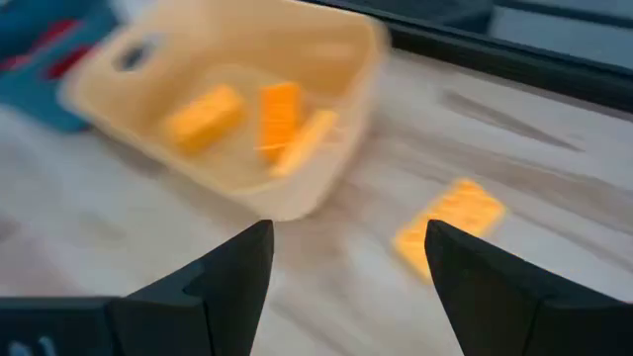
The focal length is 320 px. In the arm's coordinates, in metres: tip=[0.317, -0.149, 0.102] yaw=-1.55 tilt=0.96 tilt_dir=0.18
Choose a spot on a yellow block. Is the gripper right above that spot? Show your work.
Yellow block: at (467, 207)
Where the gripper would land: (375, 302)
Error right in the picture ~ 0.063 m
Error up in the picture ~ 0.051 m
Picture right, in the arm's axes = (cos(yaw), sin(yaw)) = (cos(-1.55), sin(-1.55)) = (0.021, -1.000)
Picture up, in the arm's axes = (-sin(yaw), cos(yaw)) = (1.000, 0.021)
Move = error right * picture right + error up * picture up = 0.063 * (0.021, -1.000) + 0.051 * (1.000, 0.021) = (0.052, -0.062) m
Target = tip + move = (0.317, -0.149) + (0.052, -0.062) = (0.369, -0.211) m
Distance to move = sqrt(0.052**2 + (-0.062)**2) = 0.081 m
Lined up (within 0.02 m)? 0.081 >= 0.02, so no
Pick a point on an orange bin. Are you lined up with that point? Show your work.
Orange bin: at (237, 109)
Where the gripper would land: (375, 302)
Error right in the picture ~ -0.106 m
Error up in the picture ~ 0.162 m
Picture right, in the arm's axes = (cos(yaw), sin(yaw)) = (cos(-1.55), sin(-1.55)) = (0.021, -1.000)
Picture up, in the arm's axes = (-sin(yaw), cos(yaw)) = (1.000, 0.021)
Move = error right * picture right + error up * picture up = -0.106 * (0.021, -1.000) + 0.162 * (1.000, 0.021) = (0.160, 0.109) m
Target = tip + move = (0.317, -0.149) + (0.160, 0.109) = (0.477, -0.040) m
Distance to move = sqrt(0.160**2 + 0.109**2) = 0.194 m
Lined up (within 0.02 m)? 0.194 >= 0.02, so no
